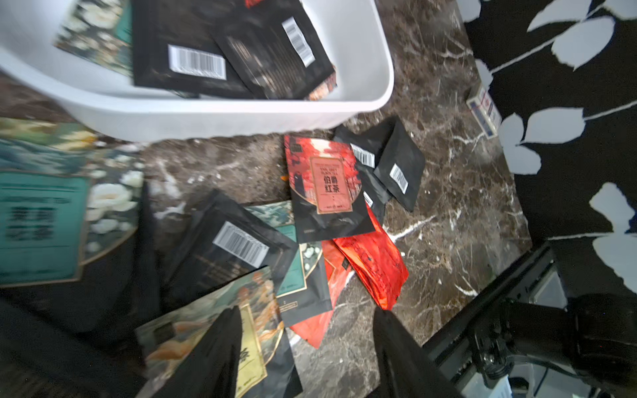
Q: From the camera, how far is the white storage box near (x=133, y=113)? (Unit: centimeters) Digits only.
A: 9.5
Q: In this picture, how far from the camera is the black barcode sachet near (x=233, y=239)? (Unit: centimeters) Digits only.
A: 15.3
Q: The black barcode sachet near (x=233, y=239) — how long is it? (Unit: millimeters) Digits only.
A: 36
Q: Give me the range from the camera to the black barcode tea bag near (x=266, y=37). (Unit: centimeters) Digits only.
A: 18.8
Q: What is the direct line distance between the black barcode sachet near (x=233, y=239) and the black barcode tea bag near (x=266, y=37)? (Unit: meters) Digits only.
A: 0.157
